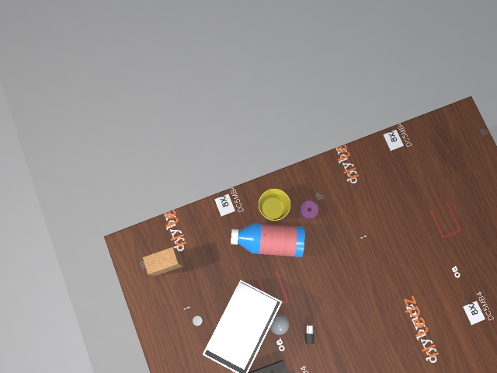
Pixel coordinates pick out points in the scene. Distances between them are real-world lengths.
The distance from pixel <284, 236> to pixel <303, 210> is 7.8 cm.
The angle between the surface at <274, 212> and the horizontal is 0 degrees.
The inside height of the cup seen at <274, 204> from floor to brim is 4.5 cm.
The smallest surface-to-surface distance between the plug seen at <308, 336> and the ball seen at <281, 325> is 3.6 cm.
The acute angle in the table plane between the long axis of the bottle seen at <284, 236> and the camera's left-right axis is 4 degrees.
